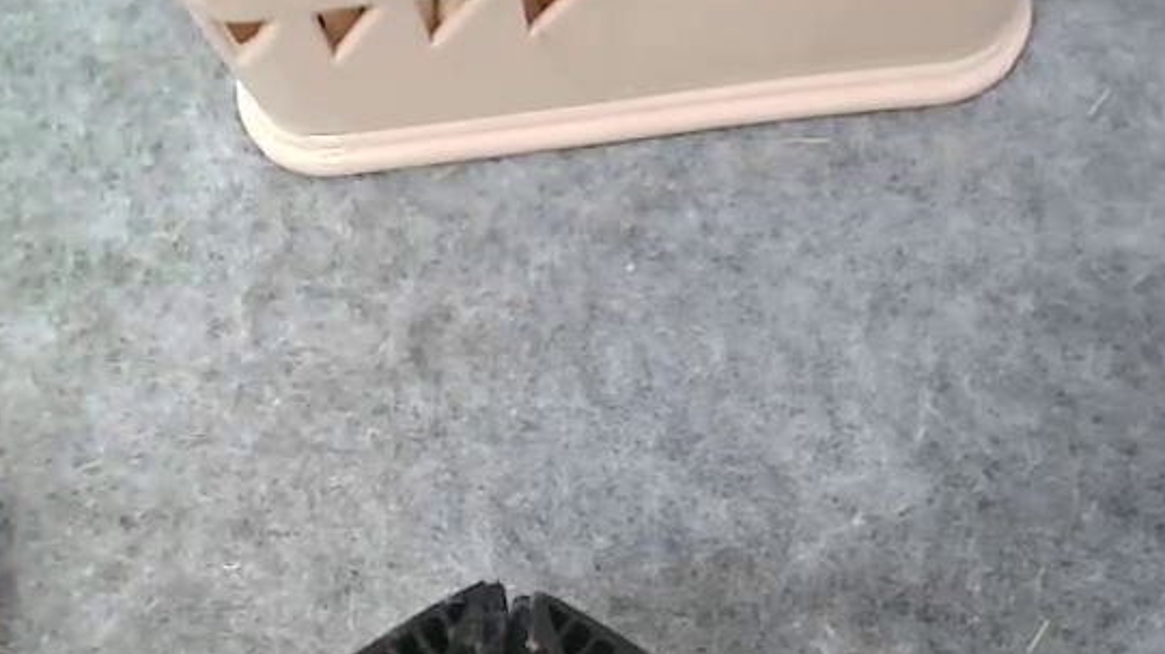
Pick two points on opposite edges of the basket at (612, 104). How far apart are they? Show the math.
Real size: about 13.6 cm
Edges: (225, 59), (1017, 59)
Size in pixels = 1017 - 225 = 792 px
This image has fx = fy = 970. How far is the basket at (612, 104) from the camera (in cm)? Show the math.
Distance from the camera = focal length * real size / size in pixels = 970 * 13.6 / 792 = 16.7 cm
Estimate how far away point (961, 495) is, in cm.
15.7
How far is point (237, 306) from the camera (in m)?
0.18
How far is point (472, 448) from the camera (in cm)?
16.7
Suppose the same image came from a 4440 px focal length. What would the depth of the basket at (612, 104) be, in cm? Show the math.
Distance from the camera = focal length * real size / size in pixels = 4440 * 13.6 / 792 = 76.2 cm
